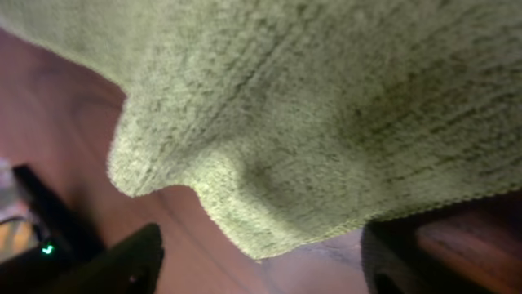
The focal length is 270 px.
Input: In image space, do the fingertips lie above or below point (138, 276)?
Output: above
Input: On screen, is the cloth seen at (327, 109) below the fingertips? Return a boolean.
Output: false
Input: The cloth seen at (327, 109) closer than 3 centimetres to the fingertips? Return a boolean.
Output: false
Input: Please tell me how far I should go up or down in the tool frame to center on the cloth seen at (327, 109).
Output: up 4.7 centimetres
